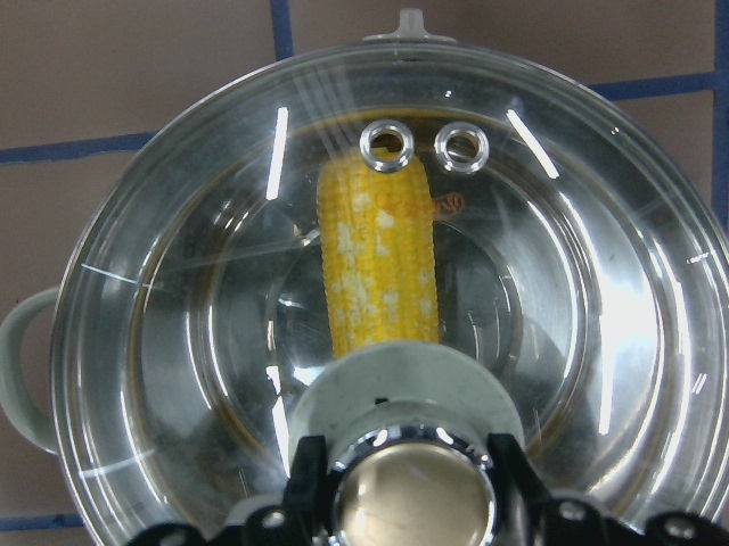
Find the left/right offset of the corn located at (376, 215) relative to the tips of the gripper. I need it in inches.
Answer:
0.3 left
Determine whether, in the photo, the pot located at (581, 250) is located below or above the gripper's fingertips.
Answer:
Above
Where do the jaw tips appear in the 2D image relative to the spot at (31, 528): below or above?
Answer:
Above
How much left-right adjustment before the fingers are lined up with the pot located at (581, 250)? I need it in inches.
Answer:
3.3 right
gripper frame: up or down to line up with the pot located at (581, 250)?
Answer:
up
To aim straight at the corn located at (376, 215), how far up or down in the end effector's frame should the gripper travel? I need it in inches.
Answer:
2.9 up
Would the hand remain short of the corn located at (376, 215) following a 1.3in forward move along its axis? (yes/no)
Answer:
Yes
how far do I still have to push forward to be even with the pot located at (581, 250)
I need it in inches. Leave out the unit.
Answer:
3.3
